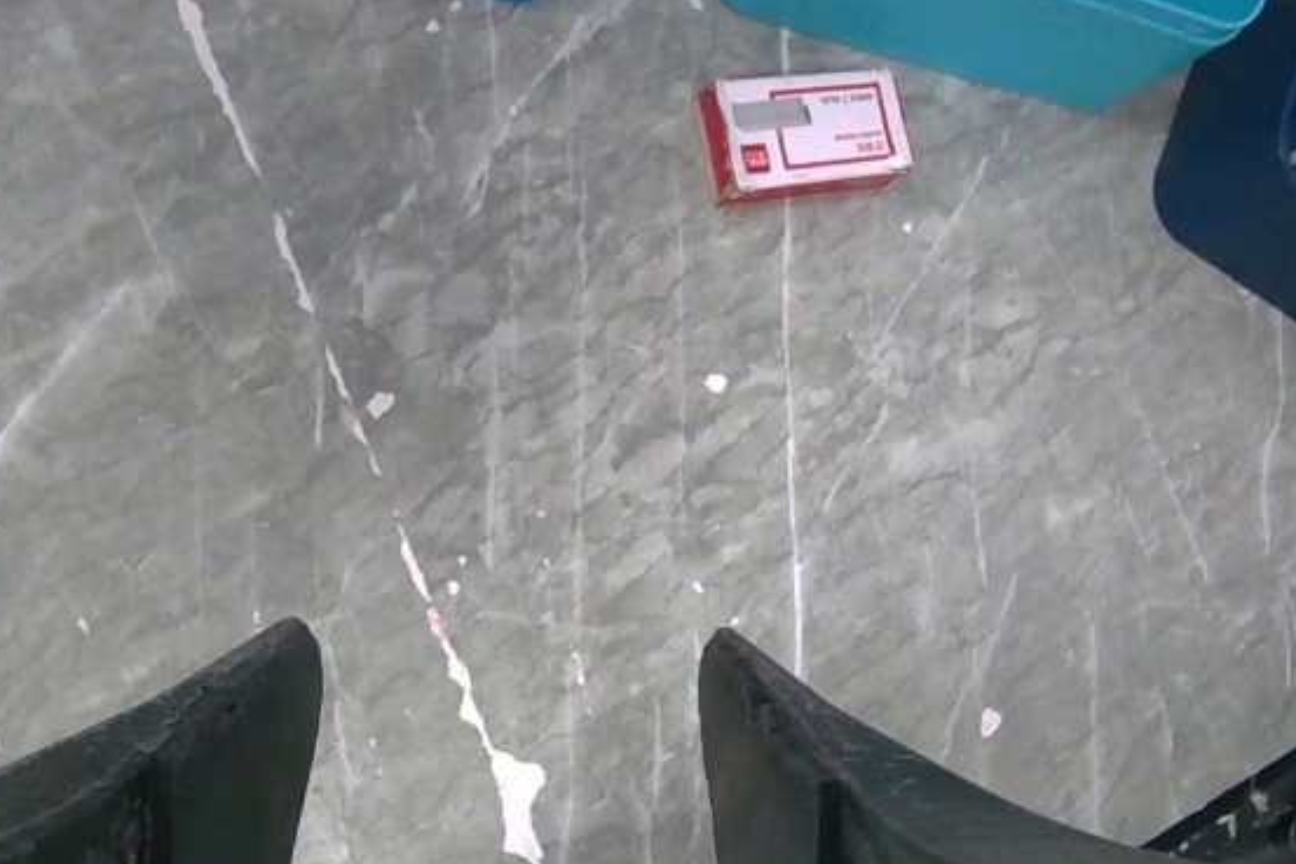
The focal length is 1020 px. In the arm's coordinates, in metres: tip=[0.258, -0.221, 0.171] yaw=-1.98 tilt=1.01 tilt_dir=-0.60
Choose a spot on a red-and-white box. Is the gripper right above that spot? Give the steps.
Red-and-white box: at (809, 132)
Going straight down, the gripper lands at: (370, 627)
Gap right in the image: about 0.138 m
Gap up in the image: about 0.166 m
Image right, in the arm's axes = (cos(yaw), sin(yaw)) = (cos(-1.98), sin(-1.98)) = (-0.398, -0.917)
Image up, in the arm's axes = (-sin(yaw), cos(yaw)) = (0.917, -0.398)
Move = gap right * image right + gap up * image up = 0.138 * (-0.398, -0.917) + 0.166 * (0.917, -0.398) = (0.097, -0.193) m
Target = tip + move = (0.258, -0.221) + (0.097, -0.193) = (0.355, -0.414) m
Distance to move = sqrt(0.097^2 + (-0.193)^2) = 0.216 m
Lined up (within 0.02 m)? 0.216 >= 0.02, so no
